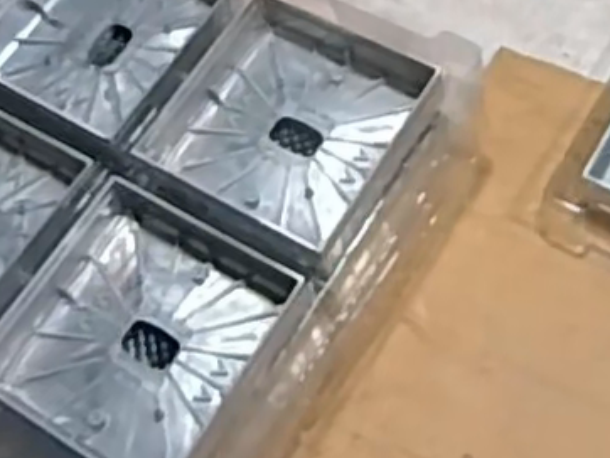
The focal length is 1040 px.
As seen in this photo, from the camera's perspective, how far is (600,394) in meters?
0.616

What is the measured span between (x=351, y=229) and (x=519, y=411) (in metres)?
0.155

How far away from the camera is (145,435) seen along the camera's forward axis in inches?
22.52

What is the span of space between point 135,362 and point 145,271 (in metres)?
0.053

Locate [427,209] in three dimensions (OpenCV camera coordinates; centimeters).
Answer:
(7.6, -1.2, 64.4)

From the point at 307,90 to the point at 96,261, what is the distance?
164mm

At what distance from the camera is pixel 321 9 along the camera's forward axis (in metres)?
0.645

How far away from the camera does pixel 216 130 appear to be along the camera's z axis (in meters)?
0.645

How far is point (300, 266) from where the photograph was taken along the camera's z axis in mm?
569

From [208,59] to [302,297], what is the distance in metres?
0.170

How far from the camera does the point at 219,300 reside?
1.962 feet

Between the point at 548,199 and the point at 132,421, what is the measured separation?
29.2cm

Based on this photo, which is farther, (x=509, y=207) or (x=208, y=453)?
(x=509, y=207)

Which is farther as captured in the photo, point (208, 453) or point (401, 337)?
point (401, 337)

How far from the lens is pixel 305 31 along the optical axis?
2.171ft

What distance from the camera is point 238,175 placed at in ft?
2.067

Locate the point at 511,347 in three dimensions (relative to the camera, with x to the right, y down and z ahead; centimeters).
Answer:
(12.6, 7.2, 63.8)

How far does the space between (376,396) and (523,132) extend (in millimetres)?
207

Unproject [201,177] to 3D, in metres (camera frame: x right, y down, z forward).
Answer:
(-0.062, -0.031, 0.634)

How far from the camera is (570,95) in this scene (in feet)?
2.326

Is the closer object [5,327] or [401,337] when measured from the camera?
[5,327]
